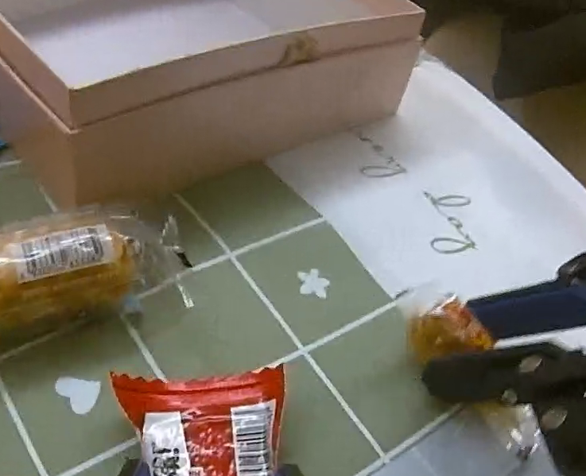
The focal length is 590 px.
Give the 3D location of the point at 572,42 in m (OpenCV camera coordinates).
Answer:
(0.296, -0.213, 0.556)

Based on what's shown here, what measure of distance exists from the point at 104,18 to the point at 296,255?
0.225 meters

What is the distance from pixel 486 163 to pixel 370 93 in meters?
0.092

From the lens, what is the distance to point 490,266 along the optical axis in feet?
0.966

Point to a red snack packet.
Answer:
(205, 438)

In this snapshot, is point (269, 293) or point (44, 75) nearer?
point (44, 75)

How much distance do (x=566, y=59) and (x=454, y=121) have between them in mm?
289

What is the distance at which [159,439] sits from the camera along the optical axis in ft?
0.560

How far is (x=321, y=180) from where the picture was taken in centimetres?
30.3

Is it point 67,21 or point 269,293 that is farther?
point 67,21

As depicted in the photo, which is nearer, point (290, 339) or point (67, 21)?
point (290, 339)

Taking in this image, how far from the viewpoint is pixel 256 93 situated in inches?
9.97

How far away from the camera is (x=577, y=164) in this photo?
0.591 meters

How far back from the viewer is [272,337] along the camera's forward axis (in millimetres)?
233

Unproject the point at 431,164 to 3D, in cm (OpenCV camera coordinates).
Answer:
(8.0, -4.4, 33.6)

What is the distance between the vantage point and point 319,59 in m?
0.266

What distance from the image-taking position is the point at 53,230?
0.669 ft

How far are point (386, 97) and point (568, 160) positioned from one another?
0.370 meters
